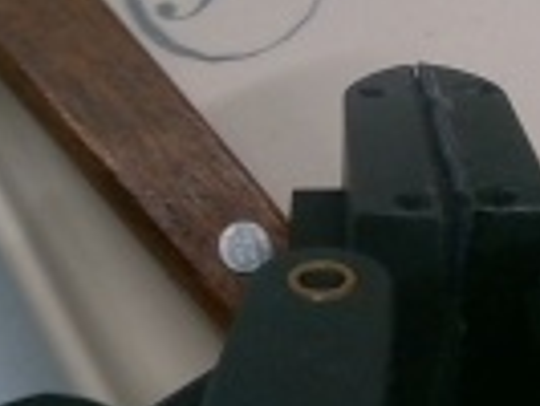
<question>If I'm looking through this camera, how far away is pixel (26, 217)?</question>
<answer>Roughly 0.110 metres.</answer>
<question>closest to cam between pixel (83, 274) and pixel (485, 131)?</question>
<answer>Pixel (485, 131).</answer>
<question>Camera distance of pixel (10, 330)?</question>
<answer>Roughly 0.108 metres.</answer>
<question>What's the distance to pixel (521, 257) from the camera position?</question>
<answer>Roughly 0.078 metres.</answer>
<question>Tell me the distance between pixel (521, 257) and pixel (10, 330).</question>
<answer>Roughly 0.062 metres.</answer>
<question>What's the z-distance of pixel (359, 168) from the camera?</question>
<answer>Roughly 0.085 metres.</answer>
<question>Please estimate how far pixel (111, 318) lies from pixel (485, 131).</question>
<answer>Roughly 0.050 metres.</answer>
